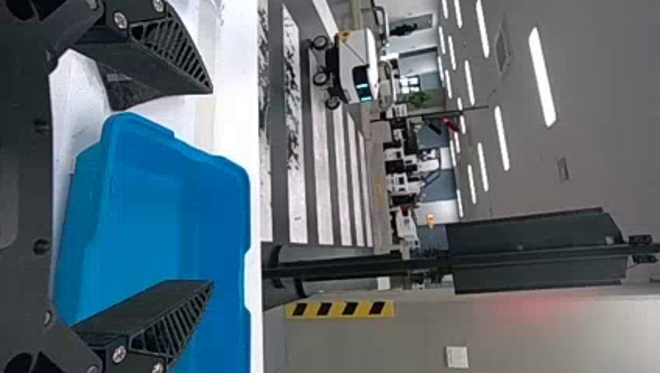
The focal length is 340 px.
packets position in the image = can't see any packets
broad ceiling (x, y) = <607, 140>
